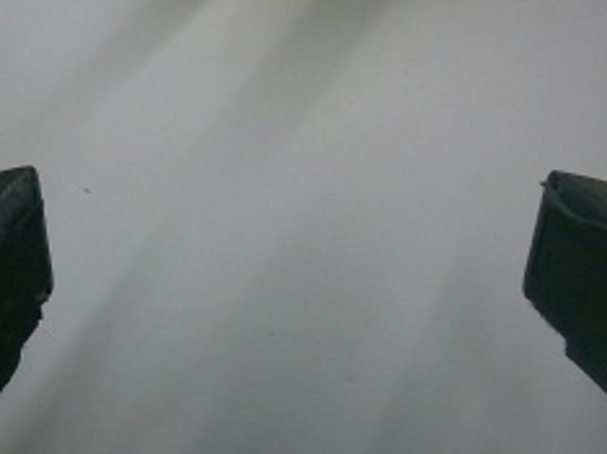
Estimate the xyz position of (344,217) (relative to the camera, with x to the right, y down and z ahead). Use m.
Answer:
(0.011, -0.003, 0.158)

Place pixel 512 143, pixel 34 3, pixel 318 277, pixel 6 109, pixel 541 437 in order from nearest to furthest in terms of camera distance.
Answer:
pixel 541 437, pixel 318 277, pixel 512 143, pixel 6 109, pixel 34 3

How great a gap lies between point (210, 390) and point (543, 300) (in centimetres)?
7.5

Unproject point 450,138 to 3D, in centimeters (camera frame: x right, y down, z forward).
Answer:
(4.3, -2.7, 17.1)

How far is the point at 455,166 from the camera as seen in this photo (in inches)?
6.47

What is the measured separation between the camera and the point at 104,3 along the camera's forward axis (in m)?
0.250

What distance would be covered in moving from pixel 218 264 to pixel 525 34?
0.131 m

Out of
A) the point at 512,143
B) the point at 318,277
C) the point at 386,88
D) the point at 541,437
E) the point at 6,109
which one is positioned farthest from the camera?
the point at 6,109

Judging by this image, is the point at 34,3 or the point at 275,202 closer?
the point at 275,202

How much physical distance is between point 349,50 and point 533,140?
73 millimetres

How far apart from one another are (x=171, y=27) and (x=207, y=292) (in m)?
0.134

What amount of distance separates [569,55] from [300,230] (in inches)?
4.21

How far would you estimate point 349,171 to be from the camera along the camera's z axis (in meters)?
0.168

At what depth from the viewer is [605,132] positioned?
0.165 metres

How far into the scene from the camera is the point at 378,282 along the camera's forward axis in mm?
144

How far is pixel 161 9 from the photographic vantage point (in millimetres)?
240

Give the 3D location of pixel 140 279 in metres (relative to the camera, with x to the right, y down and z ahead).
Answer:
(-0.045, 0.015, 0.153)

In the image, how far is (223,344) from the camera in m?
0.138

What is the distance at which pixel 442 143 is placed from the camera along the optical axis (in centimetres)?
17.0

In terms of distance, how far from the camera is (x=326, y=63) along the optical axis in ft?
0.658

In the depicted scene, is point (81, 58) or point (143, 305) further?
point (81, 58)

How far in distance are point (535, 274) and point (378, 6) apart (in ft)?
0.502

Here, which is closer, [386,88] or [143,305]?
[143,305]
